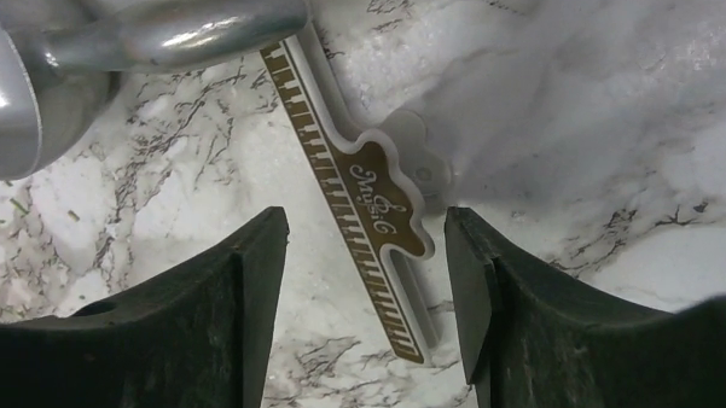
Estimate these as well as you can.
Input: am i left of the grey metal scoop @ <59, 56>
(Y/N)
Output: N
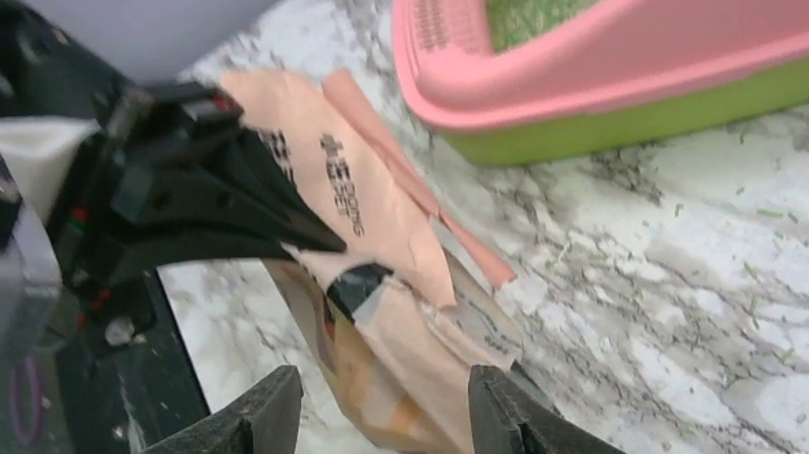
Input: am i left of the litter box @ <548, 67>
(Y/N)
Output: Y
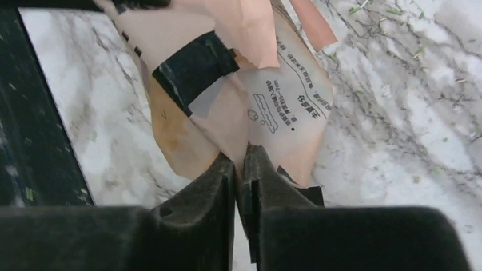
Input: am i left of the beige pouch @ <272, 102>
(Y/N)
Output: Y
